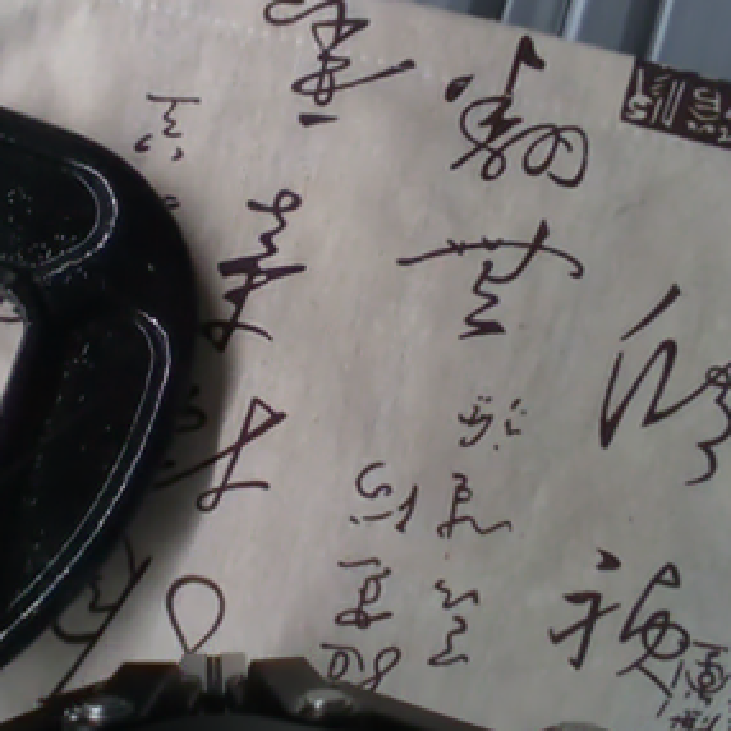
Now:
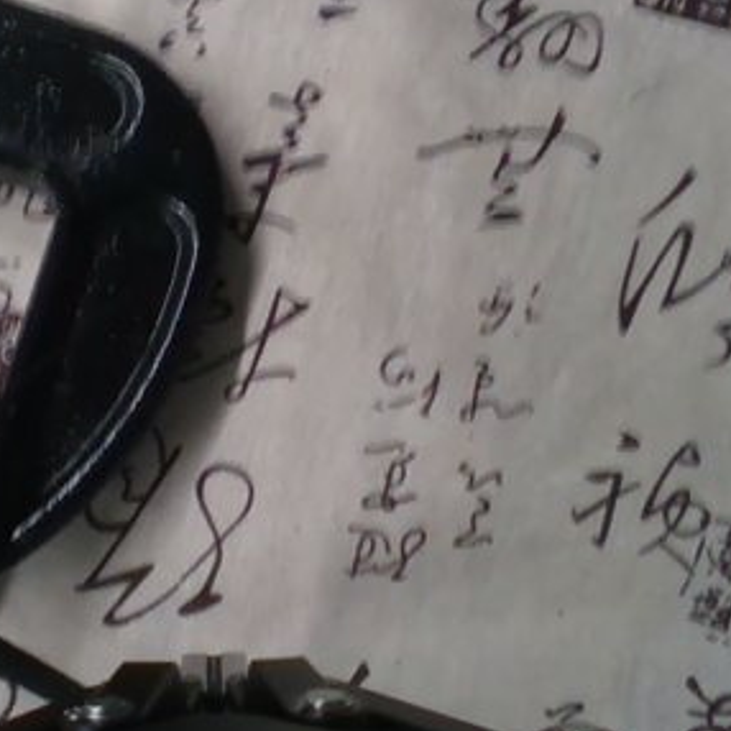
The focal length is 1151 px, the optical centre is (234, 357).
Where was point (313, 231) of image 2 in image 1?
[290, 340]
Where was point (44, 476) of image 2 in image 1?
[8, 595]
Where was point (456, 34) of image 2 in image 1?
[438, 144]
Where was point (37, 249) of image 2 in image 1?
[6, 353]
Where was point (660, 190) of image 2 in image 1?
[644, 305]
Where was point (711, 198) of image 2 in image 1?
[696, 314]
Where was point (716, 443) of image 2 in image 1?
[697, 563]
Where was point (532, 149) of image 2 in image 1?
[514, 262]
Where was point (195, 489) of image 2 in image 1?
[165, 600]
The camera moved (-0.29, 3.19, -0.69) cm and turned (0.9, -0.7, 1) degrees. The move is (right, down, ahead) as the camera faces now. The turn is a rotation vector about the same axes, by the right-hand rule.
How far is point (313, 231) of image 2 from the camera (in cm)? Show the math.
Match in image 1: (290, 340)
Lens distortion: small
Without the rotation = (290, 340) rotated by (-0.9, 0.7, -1) degrees = (304, 357)
Parallax in y = 357 − 231 = 126 px
Pixels from centre = 357 − 357 = 0 px
Depth = (focal length × move down − pixels from centre × move ahead) / parallax = (1151 × 3.19 − 0 × (-0.69)) / 126 = (3671.69 − 0) / 126 = 3671.69 / 126 = 29.1 cm
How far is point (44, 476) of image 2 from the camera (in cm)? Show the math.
Match in image 1: (8, 595)
Lens distortion: small
Without the rotation = (8, 595) rotated by (-0.9, 0.7, -1) degrees = (26, 617)
Parallax in y = 617 − 476 = 141 px
Pixels from centre = 617 − 357 = 260 px
Depth = (focal length × move down − pixels from centre × move ahead) / parallax = (1151 × 3.19 − 260 × (-0.69)) / 141 = (3671.69 − (-179.4)) / 141 = 3851.09 / 141 = 27.3 cm
